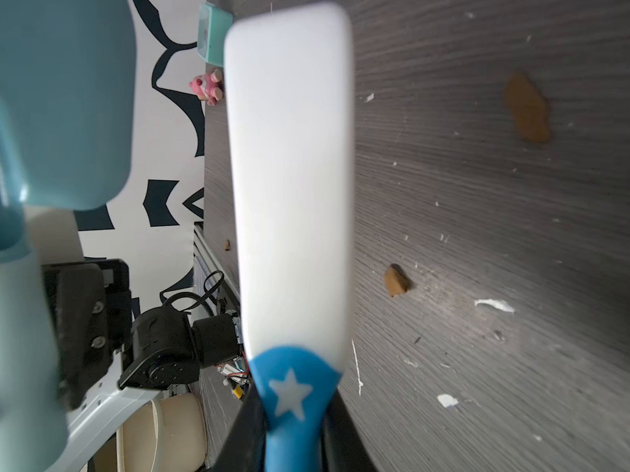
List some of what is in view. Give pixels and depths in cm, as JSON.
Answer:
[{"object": "white-headed brush", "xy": [293, 183], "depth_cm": 5.7}]

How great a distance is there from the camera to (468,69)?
13.0 centimetres

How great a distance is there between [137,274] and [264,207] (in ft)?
2.101

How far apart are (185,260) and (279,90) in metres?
0.638

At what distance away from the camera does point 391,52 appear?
16.0cm

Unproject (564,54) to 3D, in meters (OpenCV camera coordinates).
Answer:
(0.091, -0.062, 0.105)

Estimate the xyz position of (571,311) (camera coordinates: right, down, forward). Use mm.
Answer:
(98, 27, 109)

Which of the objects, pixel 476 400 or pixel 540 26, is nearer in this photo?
pixel 540 26

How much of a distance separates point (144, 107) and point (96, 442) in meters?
0.476

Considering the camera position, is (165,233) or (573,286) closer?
(573,286)

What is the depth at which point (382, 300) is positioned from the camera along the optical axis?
18.1 cm

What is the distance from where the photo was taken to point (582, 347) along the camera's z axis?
0.353 feet

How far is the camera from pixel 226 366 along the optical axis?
1.267 ft

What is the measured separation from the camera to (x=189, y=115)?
1.645 ft

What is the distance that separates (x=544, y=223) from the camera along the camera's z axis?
0.113 m

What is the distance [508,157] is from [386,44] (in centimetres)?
9.5

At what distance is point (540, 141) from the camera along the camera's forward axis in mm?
112

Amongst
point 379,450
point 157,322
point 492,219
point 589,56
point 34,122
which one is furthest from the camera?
point 157,322
